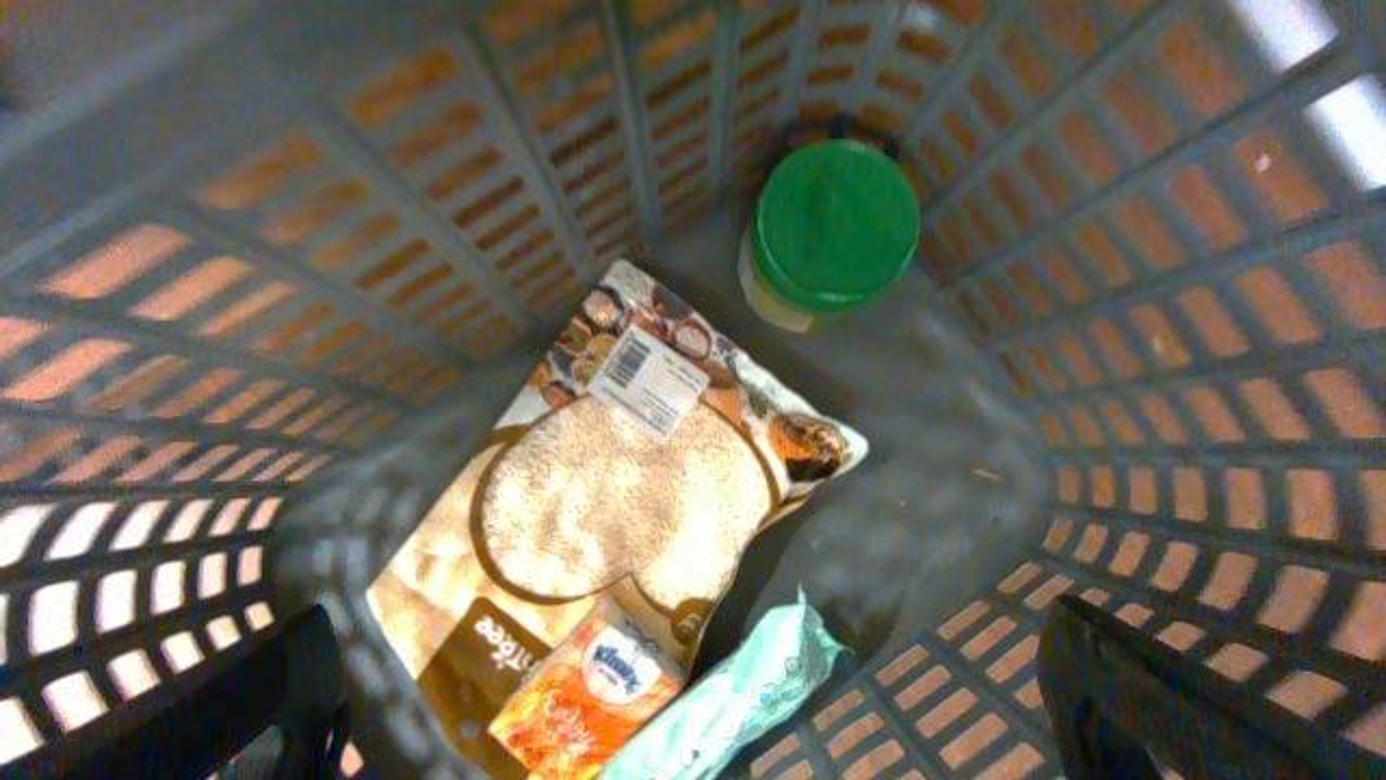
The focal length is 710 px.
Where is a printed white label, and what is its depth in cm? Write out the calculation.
Position in the image: (646, 380)
Edge pixels: (609, 356), (690, 410)
Size in the image = √((690 - 609)² + (410 - 356)²) = 97 px
Actual size ≈ 4.8 cm
Depth = focal length · actual size / size in the image = 710 · 4.8 / 97 = 35.1 cm
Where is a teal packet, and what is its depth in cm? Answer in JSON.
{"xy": [759, 685], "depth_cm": 29.0}
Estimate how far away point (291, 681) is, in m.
0.083
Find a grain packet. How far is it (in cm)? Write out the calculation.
Position in the image: (657, 451)
Edge pixels: (450, 736), (742, 353)
Size in the image = √((742 - 450)² + (736 - 353)²) = 482 px
Actual size ≈ 22.7 cm
Depth = focal length · actual size / size in the image = 710 · 22.7 / 482 = 33.4 cm
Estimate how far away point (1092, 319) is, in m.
0.271
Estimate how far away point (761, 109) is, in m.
0.277
